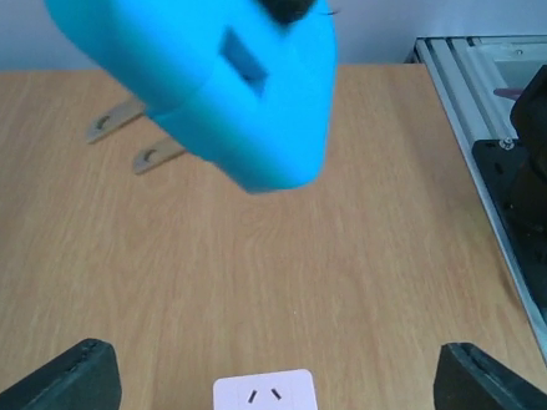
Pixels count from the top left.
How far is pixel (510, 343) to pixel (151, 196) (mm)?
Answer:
350 mm
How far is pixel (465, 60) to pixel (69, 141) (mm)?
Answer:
505 mm
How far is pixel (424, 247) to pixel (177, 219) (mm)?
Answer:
234 mm
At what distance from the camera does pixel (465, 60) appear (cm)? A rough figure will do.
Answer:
64 cm
